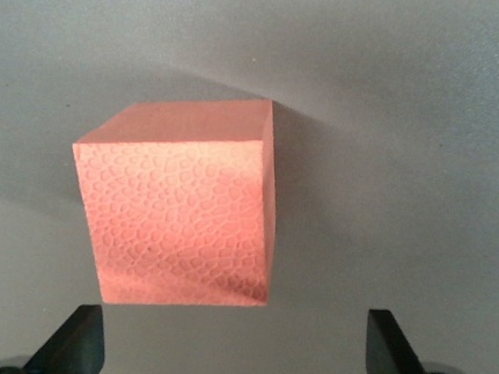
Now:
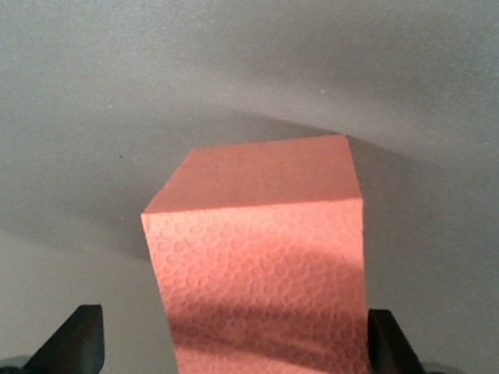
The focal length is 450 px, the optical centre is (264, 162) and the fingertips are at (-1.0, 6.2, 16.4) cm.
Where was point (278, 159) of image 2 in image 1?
[206, 113]
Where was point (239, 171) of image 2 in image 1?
[168, 119]
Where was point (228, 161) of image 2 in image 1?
[162, 112]
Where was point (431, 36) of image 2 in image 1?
[351, 18]
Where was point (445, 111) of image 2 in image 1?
[359, 86]
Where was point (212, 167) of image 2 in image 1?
[146, 115]
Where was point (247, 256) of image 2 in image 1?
[164, 187]
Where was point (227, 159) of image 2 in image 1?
[161, 111]
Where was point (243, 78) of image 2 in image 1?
[185, 42]
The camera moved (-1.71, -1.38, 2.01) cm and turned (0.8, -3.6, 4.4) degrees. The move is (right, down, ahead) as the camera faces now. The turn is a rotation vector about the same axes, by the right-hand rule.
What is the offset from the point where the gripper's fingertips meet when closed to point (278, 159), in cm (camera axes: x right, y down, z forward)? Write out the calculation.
Same point in image 1: (206, 113)
Lens distortion: small
Corrected for the turn = (206, 113) rotated by (-0.8, 3.6, -4.4) degrees = (231, 123)
Parallax in x = 231 - 278 = -47 px
Pixels from centre = 231 - 264 = -33 px
Depth = (focal length · move right - pixels from centre · move ahead) / parallax = (450 · (-1.71) - (-33) · 2.01) / (-47) = (-769.5 - (-66.33)) / (-47) = -703.17 / (-47) = 15.0 cm
Right of the camera = (x - centre x) · depth / focal length = (278 - 264) · 15.0 / 450 = 0.5 cm
Down from the camera = (y - centre y) · depth / focal length = (159 - 162) · 15.0 / 450 = -0.1 cm
Offset = (right, down, depth) - fingertips = (0.5, -0.1, 15.0) - (-1.0, 6.2, 16.4) = (1.5, -6.3, -1.4) cm
Between the fingers? no
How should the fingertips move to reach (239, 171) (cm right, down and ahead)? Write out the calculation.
Same point in image 1: (168, 119)
Lens distortion: small
Corrected for the turn = (168, 119) rotated by (-0.8, 3.6, -4.4) degrees = (195, 132)
Parallax in x = 195 - 239 = -44 px
Pixels from centre = 195 - 264 = -69 px
Depth = (focal length · move right - pixels from centre · move ahead) / parallax = (450 · (-1.71) - (-69) · 2.01) / (-44) = (-769.5 - (-138.69)) / (-44) = -630.81 / (-44) = 14.3 cm
Right of the camera = (x - centre x) · depth / focal length = (239 - 264) · 14.3 / 450 = -0.8 cm
Down from the camera = (y - centre y) · depth / focal length = (171 - 162) · 14.3 / 450 = 0.3 cm
Offset = (right, down, depth) - fingertips = (-0.8, 0.3, 14.3) - (-1.0, 6.2, 16.4) = (0.2, -5.9, -2.1) cm
Between the fingers? no
